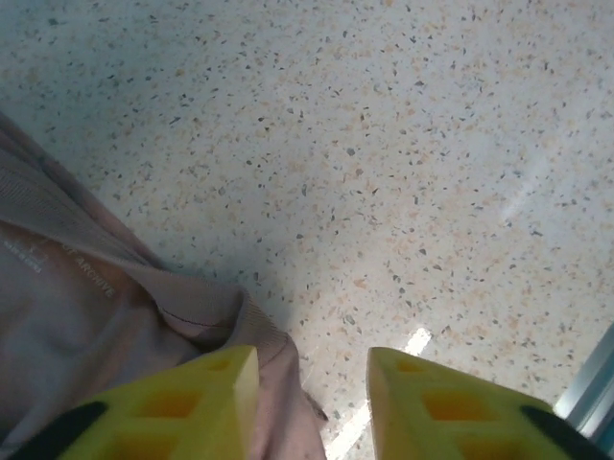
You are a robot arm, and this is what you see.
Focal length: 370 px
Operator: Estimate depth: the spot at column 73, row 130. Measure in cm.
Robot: Estimated at 15.9 centimetres.
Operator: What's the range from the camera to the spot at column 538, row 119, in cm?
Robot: Roughly 18.8 centimetres.
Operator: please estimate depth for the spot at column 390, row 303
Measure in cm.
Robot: It's about 16.9 centimetres away.
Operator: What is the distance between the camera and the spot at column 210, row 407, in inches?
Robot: It's 2.5 inches away.
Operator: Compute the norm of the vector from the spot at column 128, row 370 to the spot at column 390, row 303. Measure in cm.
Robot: I'd say 11.2 centimetres.
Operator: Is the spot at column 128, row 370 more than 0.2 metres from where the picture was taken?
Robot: nope
